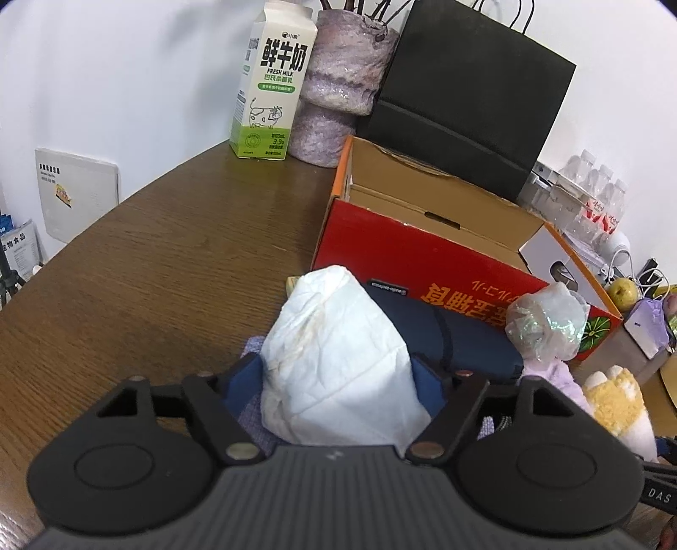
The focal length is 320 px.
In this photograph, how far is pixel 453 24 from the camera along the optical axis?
1.001 feet

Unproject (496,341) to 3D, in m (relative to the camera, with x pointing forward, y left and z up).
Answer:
(0.190, -0.108, -0.040)

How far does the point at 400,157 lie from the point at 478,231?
0.162 m

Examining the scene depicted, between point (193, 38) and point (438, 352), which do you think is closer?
point (438, 352)

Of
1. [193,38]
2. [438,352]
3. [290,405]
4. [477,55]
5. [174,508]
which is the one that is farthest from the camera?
[193,38]

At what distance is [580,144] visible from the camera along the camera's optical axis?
17.40 inches

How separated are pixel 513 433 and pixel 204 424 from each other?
7.4 centimetres

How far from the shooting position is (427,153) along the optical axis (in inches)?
16.56

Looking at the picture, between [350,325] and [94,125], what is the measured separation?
829 millimetres

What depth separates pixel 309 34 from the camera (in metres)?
0.313

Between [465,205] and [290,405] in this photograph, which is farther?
[465,205]

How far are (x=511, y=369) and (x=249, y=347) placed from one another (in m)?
0.163

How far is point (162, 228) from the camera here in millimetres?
238

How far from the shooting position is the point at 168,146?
1.869ft

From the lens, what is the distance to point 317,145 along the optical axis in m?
0.434

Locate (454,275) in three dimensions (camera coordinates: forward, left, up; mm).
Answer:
(218, -86, 5)

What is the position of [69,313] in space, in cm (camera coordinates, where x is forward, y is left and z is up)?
(14.7, 17.0, -2.0)

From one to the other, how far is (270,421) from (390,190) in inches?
13.95

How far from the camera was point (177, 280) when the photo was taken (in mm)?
201

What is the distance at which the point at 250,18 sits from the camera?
0.405 meters

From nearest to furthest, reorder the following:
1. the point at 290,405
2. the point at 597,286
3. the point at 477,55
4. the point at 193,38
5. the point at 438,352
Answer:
the point at 290,405
the point at 438,352
the point at 597,286
the point at 477,55
the point at 193,38

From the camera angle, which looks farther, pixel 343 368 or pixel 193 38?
pixel 193 38

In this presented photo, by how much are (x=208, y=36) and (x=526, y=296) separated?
25.42 inches
